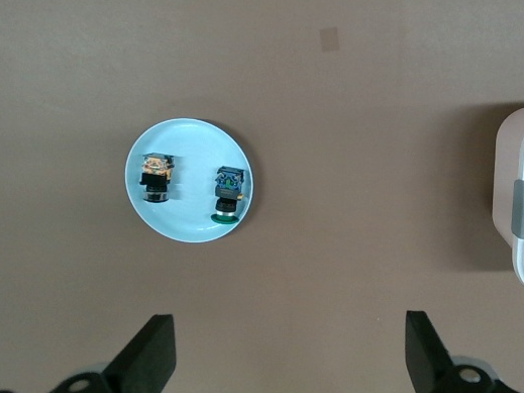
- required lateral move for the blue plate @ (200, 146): left
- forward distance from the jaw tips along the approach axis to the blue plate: 402 millimetres
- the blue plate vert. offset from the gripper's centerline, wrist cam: 63 millimetres up
